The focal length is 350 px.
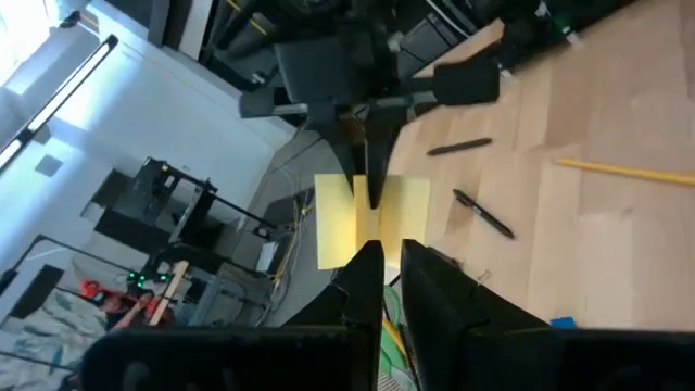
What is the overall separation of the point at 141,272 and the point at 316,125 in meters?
3.733

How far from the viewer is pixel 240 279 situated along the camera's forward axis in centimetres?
352.0

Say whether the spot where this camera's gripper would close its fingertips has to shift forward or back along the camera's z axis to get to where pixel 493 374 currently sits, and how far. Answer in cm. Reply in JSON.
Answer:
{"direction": "back", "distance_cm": 6.6}

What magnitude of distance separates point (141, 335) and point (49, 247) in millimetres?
4392

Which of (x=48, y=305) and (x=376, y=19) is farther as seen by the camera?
(x=48, y=305)

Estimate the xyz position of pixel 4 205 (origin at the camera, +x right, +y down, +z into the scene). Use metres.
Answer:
(-3.253, 0.066, 3.275)

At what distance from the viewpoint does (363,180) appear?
10.27 inches

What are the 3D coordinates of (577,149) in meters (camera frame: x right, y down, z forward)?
(0.269, -0.059, 0.415)

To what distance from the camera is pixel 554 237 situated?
1.256ft

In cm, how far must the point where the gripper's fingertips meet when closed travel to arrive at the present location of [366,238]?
16.1

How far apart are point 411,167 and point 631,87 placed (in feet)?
1.213

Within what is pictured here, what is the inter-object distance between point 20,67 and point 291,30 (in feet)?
14.768

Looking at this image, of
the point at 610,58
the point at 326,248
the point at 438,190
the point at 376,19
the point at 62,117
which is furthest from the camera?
the point at 62,117

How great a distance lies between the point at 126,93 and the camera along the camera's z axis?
4010 mm

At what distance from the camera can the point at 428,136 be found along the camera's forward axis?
70.7 centimetres

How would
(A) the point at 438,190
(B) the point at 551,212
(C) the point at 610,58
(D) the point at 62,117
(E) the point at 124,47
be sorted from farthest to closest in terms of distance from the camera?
(E) the point at 124,47
(D) the point at 62,117
(A) the point at 438,190
(C) the point at 610,58
(B) the point at 551,212

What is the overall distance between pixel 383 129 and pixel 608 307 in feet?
0.851

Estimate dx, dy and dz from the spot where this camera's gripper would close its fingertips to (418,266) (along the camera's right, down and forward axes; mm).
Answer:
(6, -3, -24)

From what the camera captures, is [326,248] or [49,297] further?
[49,297]

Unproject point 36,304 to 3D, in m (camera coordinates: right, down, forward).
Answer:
(-2.896, 0.975, 3.204)

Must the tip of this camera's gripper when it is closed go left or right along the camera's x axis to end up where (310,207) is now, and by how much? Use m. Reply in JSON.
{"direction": "left", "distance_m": 0.431}

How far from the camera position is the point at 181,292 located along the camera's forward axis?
3.280 meters

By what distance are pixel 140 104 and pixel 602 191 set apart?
186.85 inches

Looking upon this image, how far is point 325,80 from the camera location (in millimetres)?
199

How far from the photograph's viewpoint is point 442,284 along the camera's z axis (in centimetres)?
7.5

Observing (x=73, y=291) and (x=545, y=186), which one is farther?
(x=73, y=291)

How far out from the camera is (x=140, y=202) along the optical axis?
324.2 centimetres
